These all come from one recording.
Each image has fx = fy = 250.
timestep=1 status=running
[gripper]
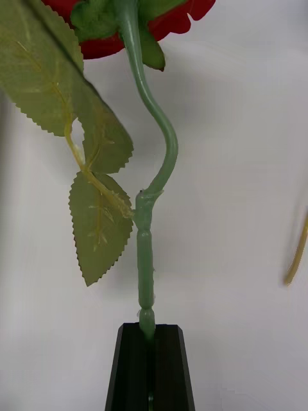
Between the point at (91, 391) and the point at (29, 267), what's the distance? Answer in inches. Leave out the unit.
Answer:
3.5
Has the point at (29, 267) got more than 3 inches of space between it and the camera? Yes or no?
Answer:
Yes.
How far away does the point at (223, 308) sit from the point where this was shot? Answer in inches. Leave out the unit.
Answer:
6.8
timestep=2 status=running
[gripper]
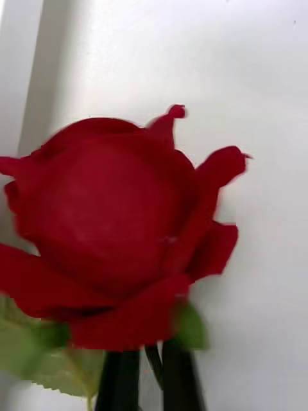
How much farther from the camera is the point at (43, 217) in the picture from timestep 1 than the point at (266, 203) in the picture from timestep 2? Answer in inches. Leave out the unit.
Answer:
1.3
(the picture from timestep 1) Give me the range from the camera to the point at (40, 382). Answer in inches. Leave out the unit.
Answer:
6.2
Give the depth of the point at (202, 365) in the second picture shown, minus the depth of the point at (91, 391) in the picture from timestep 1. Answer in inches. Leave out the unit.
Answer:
-1.5
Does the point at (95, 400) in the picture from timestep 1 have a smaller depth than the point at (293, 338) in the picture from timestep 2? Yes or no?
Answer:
No.
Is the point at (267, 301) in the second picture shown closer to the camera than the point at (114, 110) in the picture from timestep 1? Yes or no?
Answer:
Yes.
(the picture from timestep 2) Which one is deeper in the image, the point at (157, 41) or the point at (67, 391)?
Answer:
point at (157, 41)
